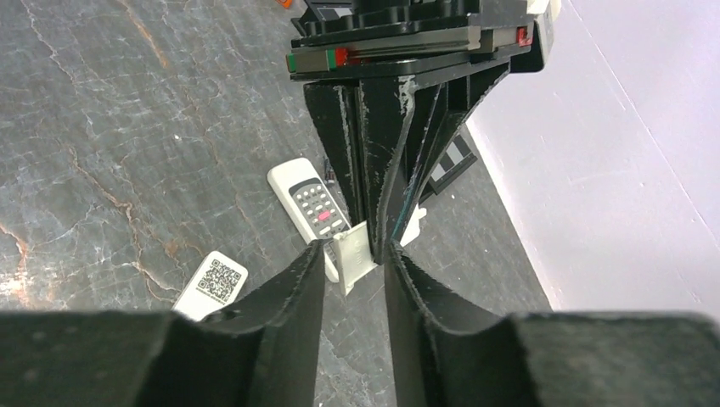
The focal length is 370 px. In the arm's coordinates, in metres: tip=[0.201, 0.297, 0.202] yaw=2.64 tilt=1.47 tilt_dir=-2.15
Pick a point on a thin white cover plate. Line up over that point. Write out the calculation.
Thin white cover plate: pixel (351, 253)
Spot straight below the gripper: (350, 247)
Offset right in the picture: about 0.003 m
Offset up in the picture: about -0.001 m
Picture right, in the arm's axes = (cos(yaw), sin(yaw)) = (cos(2.64), sin(2.64)) = (-0.877, 0.481)
Picture up, in the arm's axes = (-sin(yaw), cos(yaw)) = (-0.481, -0.877)
Move = offset right * picture right + offset up * picture up = 0.003 * (-0.877, 0.481) + (-0.001) * (-0.481, -0.877) = (-0.002, 0.002) m
Target = tip + move = (0.201, 0.297) + (-0.002, 0.002) = (0.199, 0.299) m
Distance to move = sqrt((-0.002)^2 + 0.002^2) = 0.003 m
Lined up already (within 0.02 m)? 0.003 < 0.02, so yes
